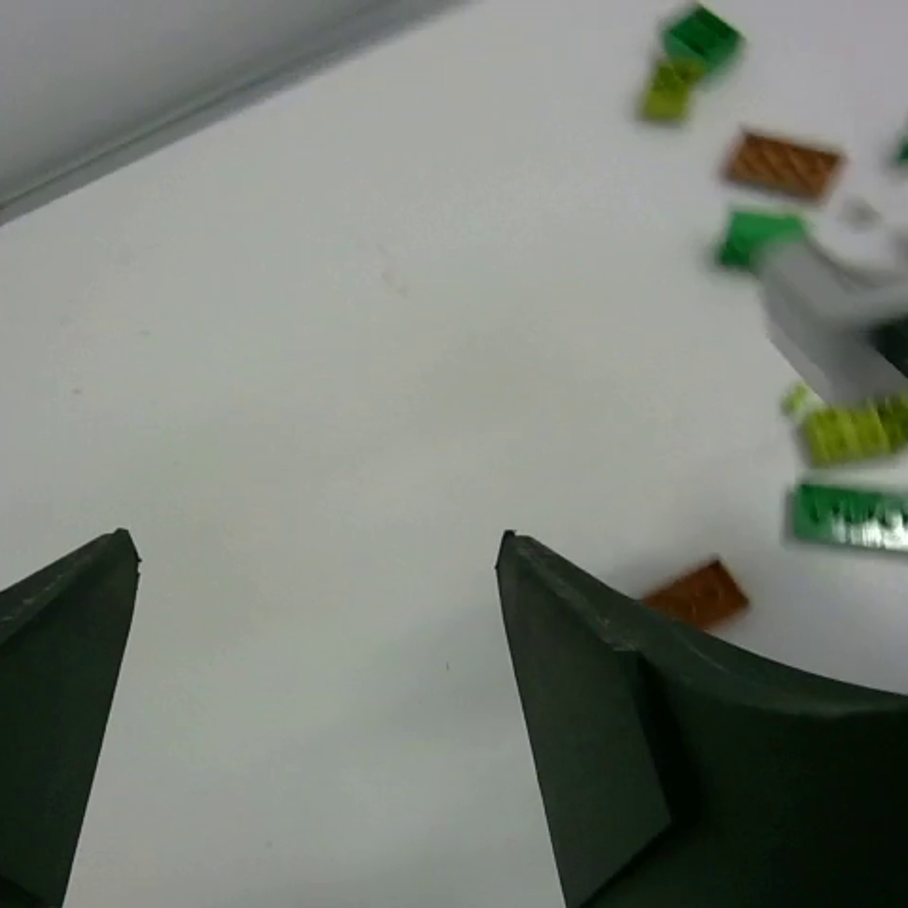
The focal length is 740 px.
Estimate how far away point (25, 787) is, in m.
0.10
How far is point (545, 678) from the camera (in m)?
0.11
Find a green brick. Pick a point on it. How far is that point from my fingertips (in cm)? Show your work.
Where the fingertips would meet: at (313, 547), depth ~ 14.9 cm
Green brick: at (829, 515), depth ~ 38.7 cm
Forward = object depth - fingertip depth = 38.7 - 14.9 = 23.8 cm
Right of the fingertips ~ 26.0 cm
Down from the fingertips ~ 1.3 cm
Total distance = sqrt(forward**2 + right**2 + down**2) = sqrt(23.8**2 + 26.0**2 + 1.3**2) = 35.3 cm
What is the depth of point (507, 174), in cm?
51.0
